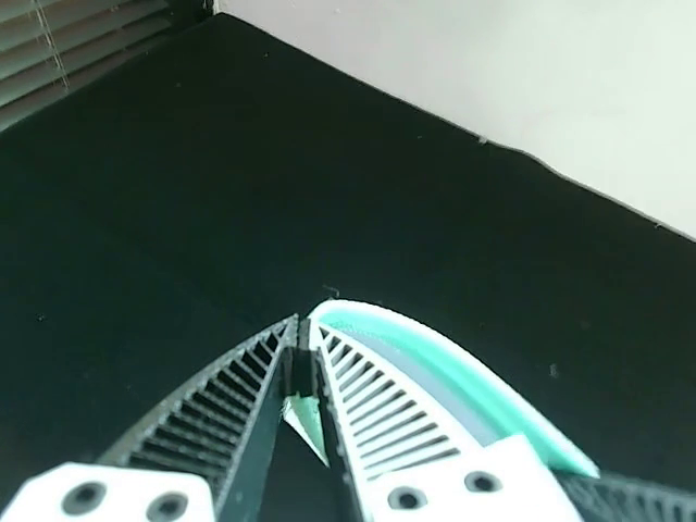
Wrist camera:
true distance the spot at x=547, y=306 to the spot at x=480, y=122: 0.24m.
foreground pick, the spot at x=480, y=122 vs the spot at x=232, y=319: The spot at x=232, y=319.
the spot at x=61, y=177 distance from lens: 0.46m.
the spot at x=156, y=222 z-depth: 0.45m.
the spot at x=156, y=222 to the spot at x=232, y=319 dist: 0.12m.
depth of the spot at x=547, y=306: 0.45m.
